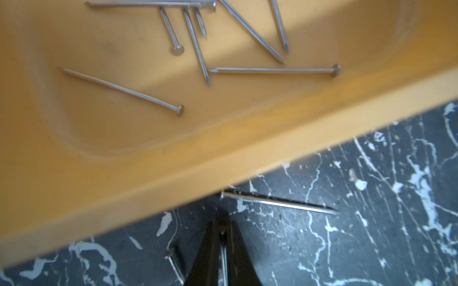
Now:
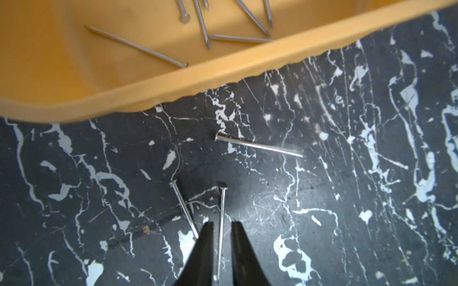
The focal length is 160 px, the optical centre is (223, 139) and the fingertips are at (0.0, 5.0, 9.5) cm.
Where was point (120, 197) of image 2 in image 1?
[105, 272]
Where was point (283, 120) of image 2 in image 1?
[307, 167]
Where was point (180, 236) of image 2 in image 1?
out of view
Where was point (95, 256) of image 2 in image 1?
out of view
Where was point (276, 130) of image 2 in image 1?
[298, 179]
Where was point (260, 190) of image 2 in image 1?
[280, 258]
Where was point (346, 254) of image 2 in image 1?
out of view
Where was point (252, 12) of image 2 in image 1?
[262, 35]
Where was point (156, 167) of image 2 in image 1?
[148, 234]
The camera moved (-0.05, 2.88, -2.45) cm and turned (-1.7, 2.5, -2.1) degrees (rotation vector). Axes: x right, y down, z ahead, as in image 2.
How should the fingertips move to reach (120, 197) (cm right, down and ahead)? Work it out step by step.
Match in image 1: (105, 272)
Lens distortion: small
Without the rotation = (105, 272) rotated by (1.7, -2.5, 2.1) degrees = (92, 264)
Parallax in y = 264 - 197 = 67 px
Pixels from centre = 264 - 139 = 125 px
Depth = (focal length · move down - pixels from centre · move ahead) / parallax = (160 · 2.88 - 125 · (-2.45)) / 67 = (460.8 - (-306.25)) / 67 = 767.05 / 67 = 11.4 cm
Right of the camera ≈ -7.4 cm
Down from the camera ≈ 3.9 cm
Offset = (right, down, depth) - fingertips = (-7.4, 3.9, 11.4) - (0.0, 5.0, 9.5) = (-7.4, -1.1, 1.9) cm
If I closed now, would that point be between the fingertips? no
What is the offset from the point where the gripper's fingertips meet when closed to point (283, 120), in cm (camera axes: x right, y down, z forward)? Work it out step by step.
Match in image 1: (307, 167)
Lens distortion: small
Without the rotation = (307, 167) rotated by (1.7, -2.5, 2.1) degrees = (297, 164)
Parallax in y = 164 - 120 = 44 px
Pixels from centre = 164 - 139 = 25 px
Depth = (focal length · move down - pixels from centre · move ahead) / parallax = (160 · 2.88 - 25 · (-2.45)) / 44 = (460.8 - (-61.25)) / 44 = 522.05 / 44 = 11.9 cm
Right of the camera = (x - centre x) · depth / focal length = (283 - 223) · 11.9 / 160 = 4.5 cm
Down from the camera = (y - centre y) · depth / focal length = (120 - 139) · 11.9 / 160 = -1.4 cm
Offset = (right, down, depth) - fingertips = (4.5, -1.4, 11.9) - (0.0, 5.0, 9.5) = (4.5, -6.4, 2.4) cm
If I closed now, would that point be between the fingertips? no
